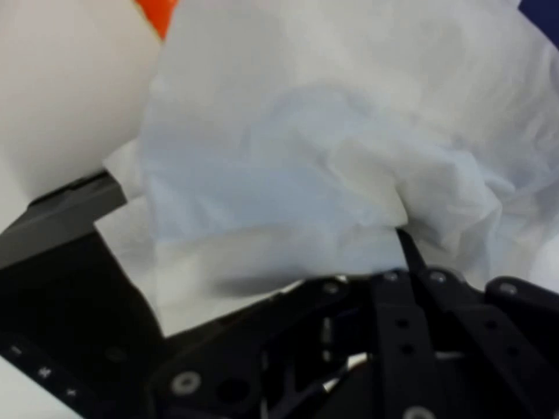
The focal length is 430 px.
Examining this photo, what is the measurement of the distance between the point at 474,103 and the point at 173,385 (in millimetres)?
123

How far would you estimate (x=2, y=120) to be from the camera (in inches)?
8.80

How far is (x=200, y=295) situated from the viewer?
14.0 centimetres

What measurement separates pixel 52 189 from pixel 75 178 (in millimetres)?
17

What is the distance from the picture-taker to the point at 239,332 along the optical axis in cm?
10.2

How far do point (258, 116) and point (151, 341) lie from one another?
11.7 cm

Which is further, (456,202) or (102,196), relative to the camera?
(102,196)

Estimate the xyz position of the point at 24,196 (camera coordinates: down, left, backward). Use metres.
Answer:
(-0.007, 0.142, -0.251)

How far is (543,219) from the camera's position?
0.475 feet

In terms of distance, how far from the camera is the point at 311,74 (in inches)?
5.31

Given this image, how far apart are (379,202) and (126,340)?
13.1 cm

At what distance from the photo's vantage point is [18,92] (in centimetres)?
21.2

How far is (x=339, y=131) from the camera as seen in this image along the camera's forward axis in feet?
0.44

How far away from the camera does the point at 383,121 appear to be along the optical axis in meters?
0.14

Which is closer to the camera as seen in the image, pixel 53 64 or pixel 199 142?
pixel 199 142

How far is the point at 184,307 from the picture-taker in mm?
142

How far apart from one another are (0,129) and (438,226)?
217 millimetres

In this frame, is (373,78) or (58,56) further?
(58,56)

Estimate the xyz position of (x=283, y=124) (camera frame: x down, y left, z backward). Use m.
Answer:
(-0.026, -0.002, -0.134)

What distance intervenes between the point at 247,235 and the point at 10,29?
150mm

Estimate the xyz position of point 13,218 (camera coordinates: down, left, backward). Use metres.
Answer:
(0.005, 0.154, -0.261)
